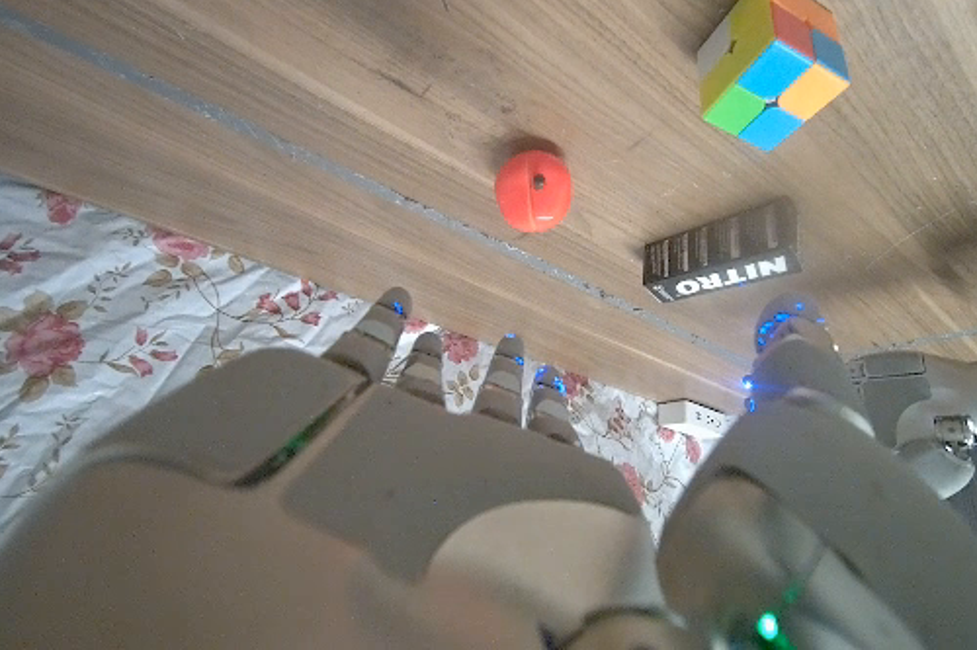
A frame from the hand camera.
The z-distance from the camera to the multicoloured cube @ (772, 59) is 20.4 centimetres.
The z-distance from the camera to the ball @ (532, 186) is 31.4 centimetres.
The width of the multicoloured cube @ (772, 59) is 6.6 centimetres.
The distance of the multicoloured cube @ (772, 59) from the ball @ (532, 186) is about 16.0 centimetres.
